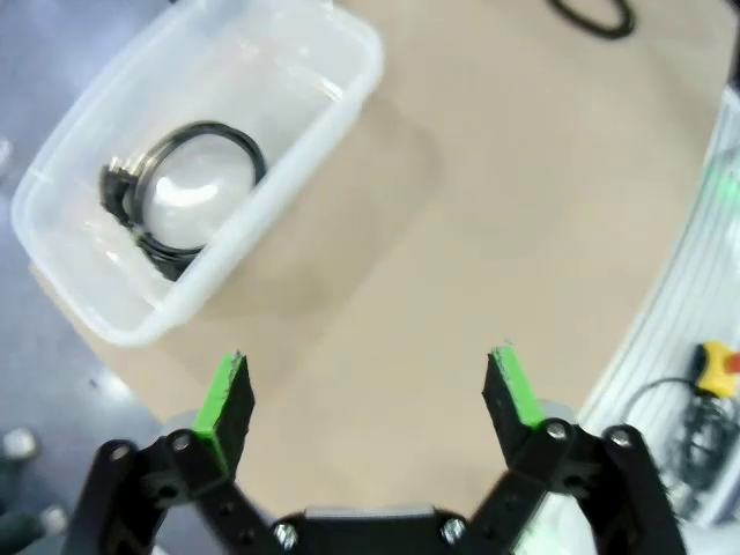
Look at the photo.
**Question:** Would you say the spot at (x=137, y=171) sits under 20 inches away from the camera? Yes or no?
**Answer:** Yes

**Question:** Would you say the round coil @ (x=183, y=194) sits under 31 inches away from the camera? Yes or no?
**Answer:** Yes

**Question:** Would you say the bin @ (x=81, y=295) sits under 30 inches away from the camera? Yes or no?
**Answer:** Yes

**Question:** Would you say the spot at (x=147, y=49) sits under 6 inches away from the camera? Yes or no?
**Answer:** No

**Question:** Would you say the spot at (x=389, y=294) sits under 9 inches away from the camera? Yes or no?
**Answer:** No

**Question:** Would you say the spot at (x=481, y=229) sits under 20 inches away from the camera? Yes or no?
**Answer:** Yes

